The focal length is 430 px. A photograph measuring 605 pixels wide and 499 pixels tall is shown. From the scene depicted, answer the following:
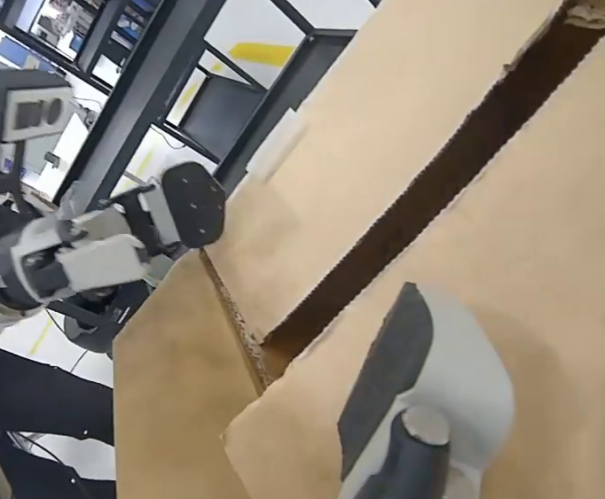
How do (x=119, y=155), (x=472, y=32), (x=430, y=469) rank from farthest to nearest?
(x=119, y=155) > (x=472, y=32) > (x=430, y=469)

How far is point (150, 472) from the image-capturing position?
238 mm

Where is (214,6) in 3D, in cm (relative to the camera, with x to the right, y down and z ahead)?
(-13.7, -37.2, 66.9)

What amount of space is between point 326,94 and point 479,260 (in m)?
0.173

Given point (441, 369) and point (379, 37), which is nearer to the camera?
point (441, 369)

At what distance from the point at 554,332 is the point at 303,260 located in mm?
133

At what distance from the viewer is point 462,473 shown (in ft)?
0.277

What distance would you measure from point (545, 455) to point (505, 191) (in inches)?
3.53

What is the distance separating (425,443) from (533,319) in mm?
98

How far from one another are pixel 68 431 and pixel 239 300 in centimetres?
81.7

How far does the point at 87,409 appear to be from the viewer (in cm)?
85.3

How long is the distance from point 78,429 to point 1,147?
83.3 cm

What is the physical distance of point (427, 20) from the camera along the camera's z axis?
0.857ft

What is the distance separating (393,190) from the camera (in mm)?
237

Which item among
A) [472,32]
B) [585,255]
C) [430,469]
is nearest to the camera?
[430,469]

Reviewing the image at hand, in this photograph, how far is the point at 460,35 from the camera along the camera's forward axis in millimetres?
241

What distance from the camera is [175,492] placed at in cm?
21.8

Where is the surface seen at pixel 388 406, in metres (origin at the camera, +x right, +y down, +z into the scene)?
(0.015, 0.030, 0.083)

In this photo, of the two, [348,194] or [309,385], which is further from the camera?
[348,194]

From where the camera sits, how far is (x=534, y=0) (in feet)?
0.714

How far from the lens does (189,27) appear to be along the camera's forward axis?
0.662 m

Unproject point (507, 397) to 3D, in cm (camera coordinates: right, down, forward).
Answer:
(3.6, 2.7, 8.5)
